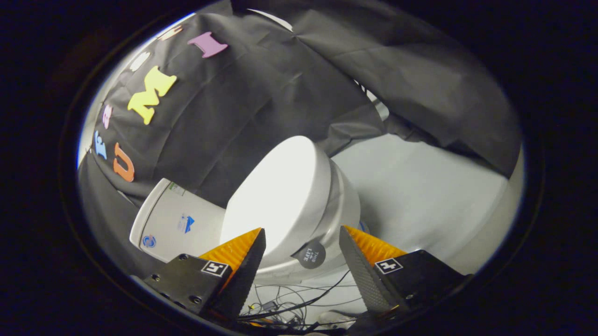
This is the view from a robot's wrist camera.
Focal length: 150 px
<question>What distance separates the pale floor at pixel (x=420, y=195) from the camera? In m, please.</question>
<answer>0.409 meters.</answer>
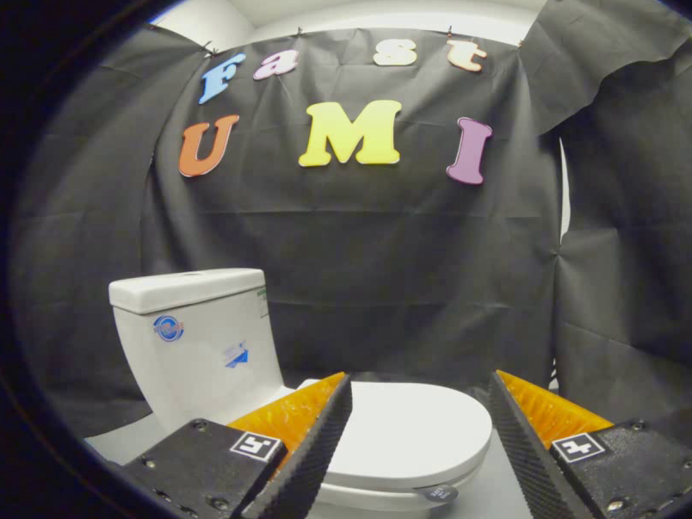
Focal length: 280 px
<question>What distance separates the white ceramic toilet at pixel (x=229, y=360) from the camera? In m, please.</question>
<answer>0.490 meters.</answer>
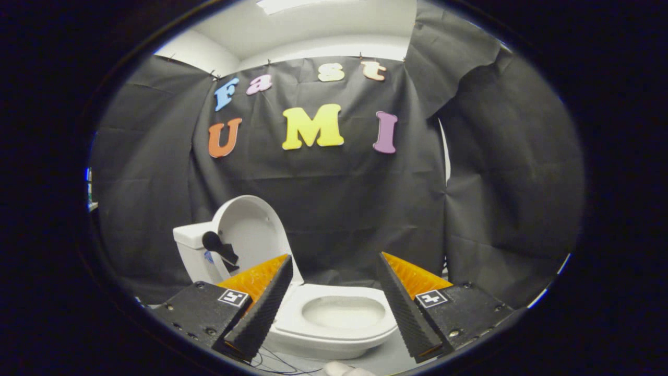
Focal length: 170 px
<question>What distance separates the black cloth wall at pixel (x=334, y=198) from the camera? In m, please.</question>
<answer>1.093 meters.</answer>
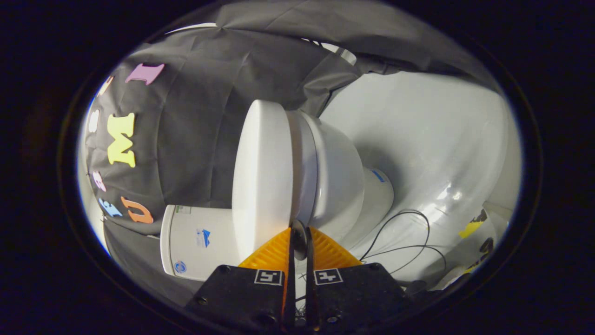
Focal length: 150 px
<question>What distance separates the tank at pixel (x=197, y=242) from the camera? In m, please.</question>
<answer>0.353 meters.</answer>
